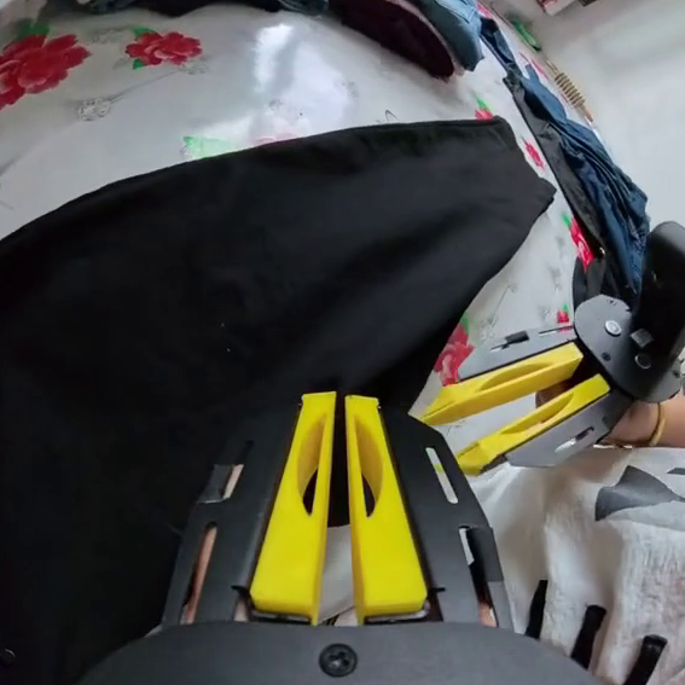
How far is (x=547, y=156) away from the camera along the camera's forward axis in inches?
24.95

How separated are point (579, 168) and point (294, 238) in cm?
80.9

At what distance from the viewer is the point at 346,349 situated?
0.762 feet

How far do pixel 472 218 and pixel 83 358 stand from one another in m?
0.371

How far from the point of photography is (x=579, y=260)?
1.927 feet

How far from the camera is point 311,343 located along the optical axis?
8.78 inches

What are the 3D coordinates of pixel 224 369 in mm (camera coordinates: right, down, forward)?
(-69, 14, 191)

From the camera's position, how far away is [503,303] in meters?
0.381

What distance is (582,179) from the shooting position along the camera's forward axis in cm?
65.1

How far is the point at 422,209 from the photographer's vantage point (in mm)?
309

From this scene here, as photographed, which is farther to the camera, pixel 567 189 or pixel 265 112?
pixel 567 189

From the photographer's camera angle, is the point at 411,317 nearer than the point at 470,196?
Yes

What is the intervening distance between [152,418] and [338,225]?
0.606 ft

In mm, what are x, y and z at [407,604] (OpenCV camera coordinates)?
(13, 51, 53)

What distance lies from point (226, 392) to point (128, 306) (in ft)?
0.243

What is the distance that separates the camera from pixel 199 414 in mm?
180

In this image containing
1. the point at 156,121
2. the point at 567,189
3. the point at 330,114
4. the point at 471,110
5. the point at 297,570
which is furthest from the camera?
the point at 567,189

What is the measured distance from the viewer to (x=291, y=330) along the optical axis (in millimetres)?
218

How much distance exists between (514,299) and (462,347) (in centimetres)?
13.7

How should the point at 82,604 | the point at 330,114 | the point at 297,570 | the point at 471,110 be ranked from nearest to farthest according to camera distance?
the point at 297,570, the point at 82,604, the point at 330,114, the point at 471,110

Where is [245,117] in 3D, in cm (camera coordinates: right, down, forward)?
(-8.3, -19.9, 26.1)

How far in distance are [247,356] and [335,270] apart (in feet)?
0.297
